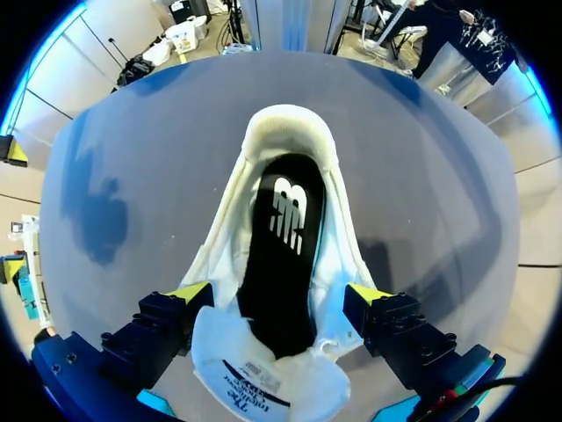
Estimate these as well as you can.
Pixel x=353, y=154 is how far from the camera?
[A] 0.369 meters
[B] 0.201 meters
B
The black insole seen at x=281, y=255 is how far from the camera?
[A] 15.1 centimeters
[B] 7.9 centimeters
A
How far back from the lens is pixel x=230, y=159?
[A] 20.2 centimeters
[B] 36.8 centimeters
A
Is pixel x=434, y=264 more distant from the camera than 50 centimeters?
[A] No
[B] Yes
A
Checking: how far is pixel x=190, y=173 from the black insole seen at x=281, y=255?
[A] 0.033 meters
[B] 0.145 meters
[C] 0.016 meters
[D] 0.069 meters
B
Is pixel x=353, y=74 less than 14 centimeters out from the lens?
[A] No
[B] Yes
A
